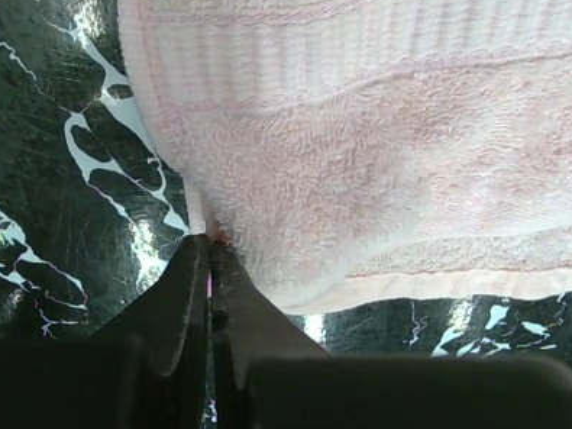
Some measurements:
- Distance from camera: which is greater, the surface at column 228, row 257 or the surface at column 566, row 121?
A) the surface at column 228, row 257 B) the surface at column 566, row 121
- B
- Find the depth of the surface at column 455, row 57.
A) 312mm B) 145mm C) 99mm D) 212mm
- B
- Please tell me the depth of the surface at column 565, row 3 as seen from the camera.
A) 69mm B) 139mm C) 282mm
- B
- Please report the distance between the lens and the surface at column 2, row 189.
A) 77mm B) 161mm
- B
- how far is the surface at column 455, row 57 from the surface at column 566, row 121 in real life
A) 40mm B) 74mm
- A
